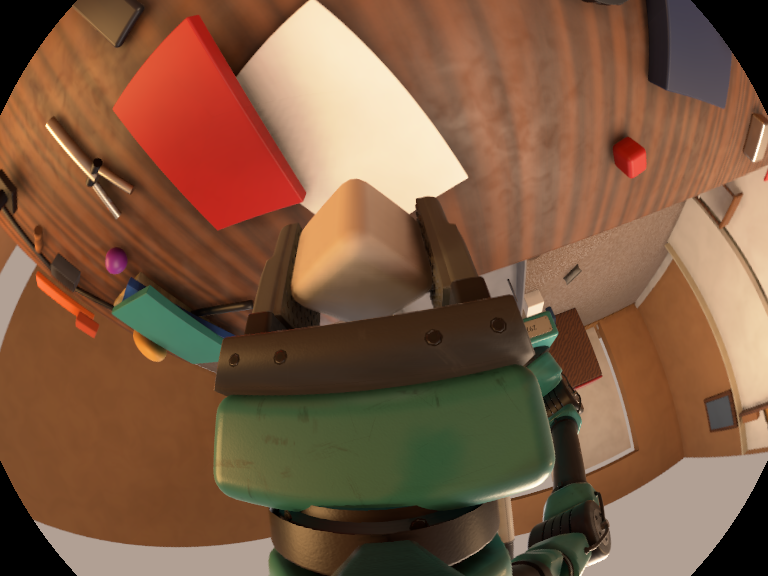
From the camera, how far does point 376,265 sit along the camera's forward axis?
80 millimetres

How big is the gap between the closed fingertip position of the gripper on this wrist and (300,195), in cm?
12.5

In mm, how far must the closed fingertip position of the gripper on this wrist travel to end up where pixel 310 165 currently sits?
131

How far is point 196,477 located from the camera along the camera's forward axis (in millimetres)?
2009

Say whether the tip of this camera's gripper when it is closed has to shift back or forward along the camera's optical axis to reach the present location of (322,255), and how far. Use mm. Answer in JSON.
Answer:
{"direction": "back", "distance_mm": 47}

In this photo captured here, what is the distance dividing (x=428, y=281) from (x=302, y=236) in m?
0.058

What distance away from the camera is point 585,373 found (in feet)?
6.386

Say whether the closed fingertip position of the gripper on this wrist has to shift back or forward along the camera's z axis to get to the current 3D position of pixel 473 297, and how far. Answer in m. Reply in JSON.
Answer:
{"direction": "back", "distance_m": 0.054}

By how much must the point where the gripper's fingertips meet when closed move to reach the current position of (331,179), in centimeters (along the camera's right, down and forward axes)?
(-4.0, -7.7, 9.5)

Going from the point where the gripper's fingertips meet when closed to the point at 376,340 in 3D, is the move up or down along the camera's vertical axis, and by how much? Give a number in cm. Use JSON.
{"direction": "down", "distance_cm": 4.0}

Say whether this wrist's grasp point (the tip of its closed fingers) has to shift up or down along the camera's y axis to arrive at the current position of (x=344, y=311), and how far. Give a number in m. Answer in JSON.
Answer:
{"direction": "down", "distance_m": 0.035}

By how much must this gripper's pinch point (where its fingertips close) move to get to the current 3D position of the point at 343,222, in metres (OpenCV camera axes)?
(-0.003, 0.005, -0.050)

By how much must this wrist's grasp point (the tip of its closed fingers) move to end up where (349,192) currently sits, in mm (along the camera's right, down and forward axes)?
(-2, -9, -40)

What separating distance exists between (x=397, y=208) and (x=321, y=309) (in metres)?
0.052

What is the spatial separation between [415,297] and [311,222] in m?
0.055

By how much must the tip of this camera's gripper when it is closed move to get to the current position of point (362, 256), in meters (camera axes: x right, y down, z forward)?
(0.004, 0.016, -0.052)

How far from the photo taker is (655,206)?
0.265m

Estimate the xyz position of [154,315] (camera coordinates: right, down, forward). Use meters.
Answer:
(-0.406, 0.049, 0.317)

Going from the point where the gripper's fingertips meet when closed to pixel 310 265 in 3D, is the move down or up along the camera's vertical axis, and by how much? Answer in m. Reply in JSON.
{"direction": "down", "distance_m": 0.018}

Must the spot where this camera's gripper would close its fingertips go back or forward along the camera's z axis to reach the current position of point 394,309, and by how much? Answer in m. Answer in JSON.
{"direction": "back", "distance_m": 0.027}
